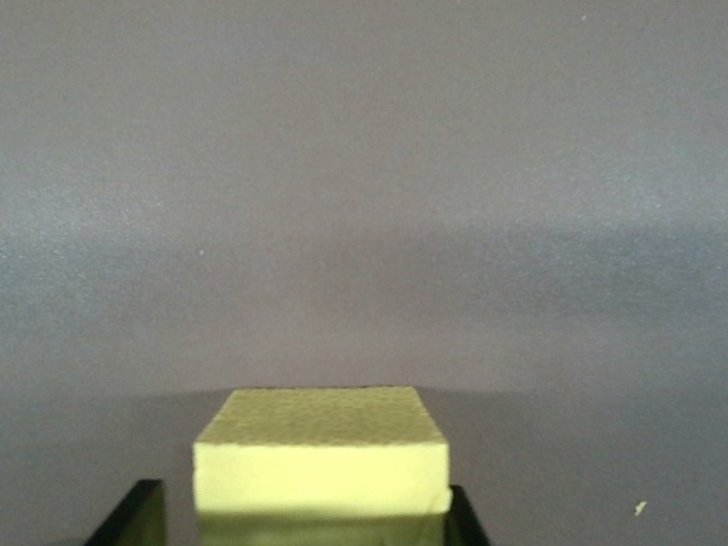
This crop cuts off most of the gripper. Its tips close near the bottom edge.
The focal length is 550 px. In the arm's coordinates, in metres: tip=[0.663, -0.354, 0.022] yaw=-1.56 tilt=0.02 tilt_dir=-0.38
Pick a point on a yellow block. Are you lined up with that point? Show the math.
Yellow block: pixel (319, 448)
Going straight down, the gripper lands at: (299, 520)
Error right in the picture ≈ 0.007 m
Error up in the picture ≈ 0.033 m
Picture right, in the arm's axes = (cos(yaw), sin(yaw)) = (cos(-1.56), sin(-1.56)) = (0.011, -1.000)
Picture up, in the arm's axes = (-sin(yaw), cos(yaw)) = (1.000, 0.011)
Move = error right · picture right + error up · picture up = 0.007 · (0.011, -1.000) + 0.033 · (1.000, 0.011) = (0.033, -0.007) m
Target = tip + move = (0.663, -0.354) + (0.033, -0.007) = (0.696, -0.361) m
Length of the move = √(0.033² + (-0.007)²) = 0.034 m
Lined up (within 0.02 m)? 0.034 ≥ 0.02, so no
